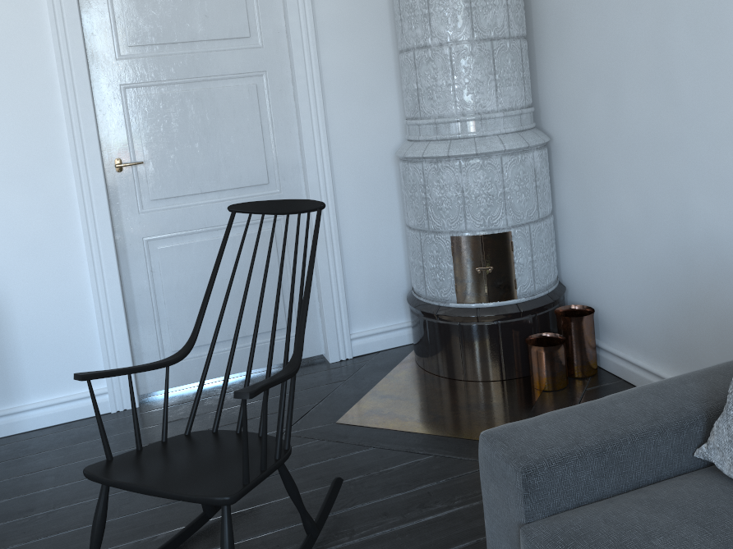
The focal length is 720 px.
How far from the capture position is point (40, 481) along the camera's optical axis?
292 centimetres

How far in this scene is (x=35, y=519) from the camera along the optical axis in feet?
8.72

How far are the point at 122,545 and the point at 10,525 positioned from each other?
0.49m

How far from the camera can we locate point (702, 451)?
1759 millimetres

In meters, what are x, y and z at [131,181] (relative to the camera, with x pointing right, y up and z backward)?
(-1.09, 0.43, -3.36)

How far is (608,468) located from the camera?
172cm

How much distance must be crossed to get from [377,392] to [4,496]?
4.92ft

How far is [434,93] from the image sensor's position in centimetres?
312

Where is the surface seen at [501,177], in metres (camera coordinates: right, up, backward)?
(0.59, 0.42, -3.11)

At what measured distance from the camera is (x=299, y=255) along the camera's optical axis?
3.68 m

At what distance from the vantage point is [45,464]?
3.05 meters

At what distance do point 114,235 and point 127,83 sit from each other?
0.71 meters

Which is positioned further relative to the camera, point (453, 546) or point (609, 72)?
point (609, 72)

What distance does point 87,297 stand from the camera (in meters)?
3.36

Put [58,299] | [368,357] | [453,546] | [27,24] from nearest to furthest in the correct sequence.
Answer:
1. [453,546]
2. [27,24]
3. [58,299]
4. [368,357]

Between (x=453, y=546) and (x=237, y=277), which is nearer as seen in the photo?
(x=453, y=546)

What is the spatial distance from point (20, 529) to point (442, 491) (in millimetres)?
1431

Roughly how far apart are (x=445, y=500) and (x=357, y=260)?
1.53 metres

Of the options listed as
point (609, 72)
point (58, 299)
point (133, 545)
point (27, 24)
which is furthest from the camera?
point (58, 299)

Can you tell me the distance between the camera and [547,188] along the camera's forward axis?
130 inches

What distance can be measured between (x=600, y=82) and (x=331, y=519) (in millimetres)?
1955

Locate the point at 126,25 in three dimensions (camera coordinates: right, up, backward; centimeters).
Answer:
(-110, 113, -320)

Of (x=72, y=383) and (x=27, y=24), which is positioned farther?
(x=72, y=383)
